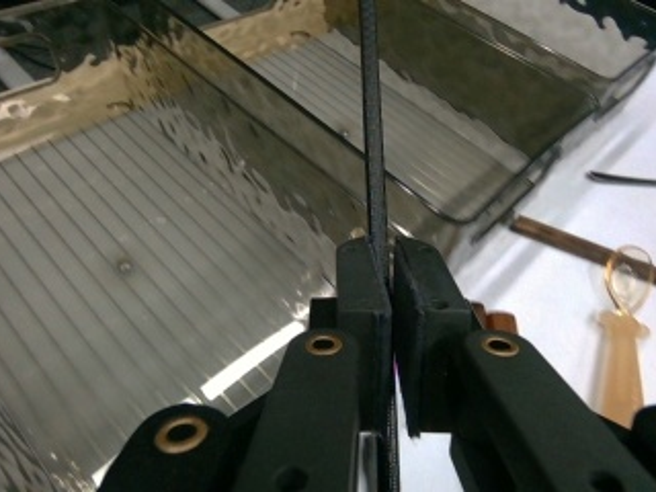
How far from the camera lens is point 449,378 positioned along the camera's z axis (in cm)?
7.7

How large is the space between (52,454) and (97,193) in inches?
5.69

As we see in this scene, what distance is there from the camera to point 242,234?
10.30 inches

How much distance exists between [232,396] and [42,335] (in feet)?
0.31

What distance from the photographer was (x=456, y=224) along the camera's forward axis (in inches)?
7.35

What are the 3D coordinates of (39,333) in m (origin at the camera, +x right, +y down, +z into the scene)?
(-0.136, 0.041, 0.215)

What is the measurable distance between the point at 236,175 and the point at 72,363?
0.13 meters

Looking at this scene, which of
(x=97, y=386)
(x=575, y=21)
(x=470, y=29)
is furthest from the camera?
(x=575, y=21)

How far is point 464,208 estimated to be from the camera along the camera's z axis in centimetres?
29.7

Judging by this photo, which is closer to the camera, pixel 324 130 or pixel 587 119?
pixel 324 130

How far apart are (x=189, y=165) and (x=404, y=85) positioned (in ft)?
0.61

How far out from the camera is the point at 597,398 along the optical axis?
227 mm

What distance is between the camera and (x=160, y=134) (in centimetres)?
30.4

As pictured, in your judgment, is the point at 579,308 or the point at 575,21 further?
the point at 575,21

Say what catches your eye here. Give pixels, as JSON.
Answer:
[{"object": "black chopstick", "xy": [374, 132]}]

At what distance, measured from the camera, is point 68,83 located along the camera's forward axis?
28.6 cm

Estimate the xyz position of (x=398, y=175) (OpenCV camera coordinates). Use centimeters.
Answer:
(4.9, -4.9, 30.8)

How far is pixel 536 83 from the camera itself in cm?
29.8
